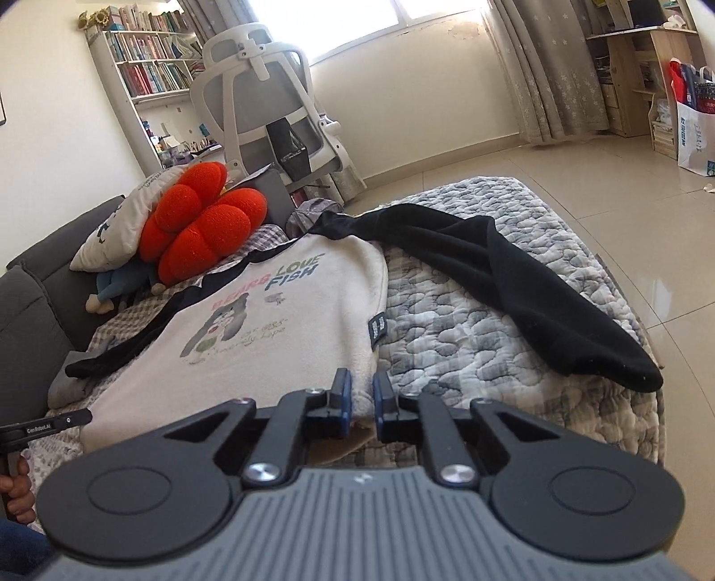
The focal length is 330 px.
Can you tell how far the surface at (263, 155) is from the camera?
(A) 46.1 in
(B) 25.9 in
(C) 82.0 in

A

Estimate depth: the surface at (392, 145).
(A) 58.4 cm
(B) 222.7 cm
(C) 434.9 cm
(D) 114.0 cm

B

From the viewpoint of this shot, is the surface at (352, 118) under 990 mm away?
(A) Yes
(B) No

B

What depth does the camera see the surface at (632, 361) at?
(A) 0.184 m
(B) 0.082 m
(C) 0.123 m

C

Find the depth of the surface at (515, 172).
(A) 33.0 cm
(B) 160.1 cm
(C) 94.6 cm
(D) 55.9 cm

B

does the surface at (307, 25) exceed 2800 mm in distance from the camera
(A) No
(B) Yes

A

